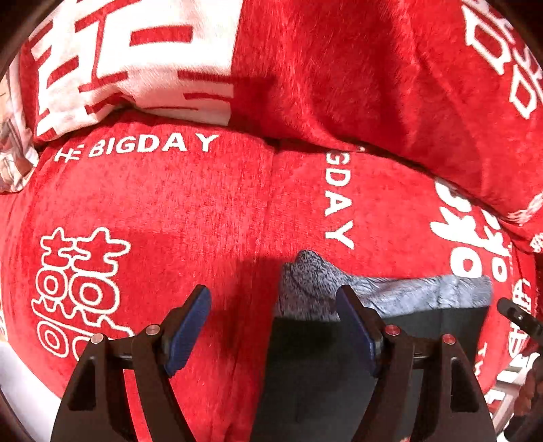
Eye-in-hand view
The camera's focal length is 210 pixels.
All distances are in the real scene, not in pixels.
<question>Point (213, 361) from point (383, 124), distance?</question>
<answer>326 mm</answer>
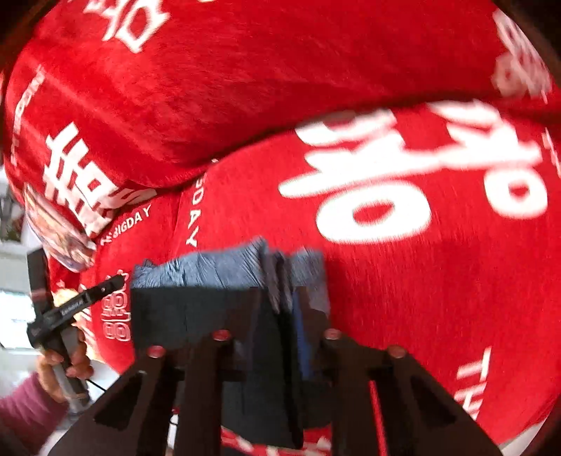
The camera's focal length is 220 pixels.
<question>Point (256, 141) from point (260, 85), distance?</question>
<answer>114 mm</answer>
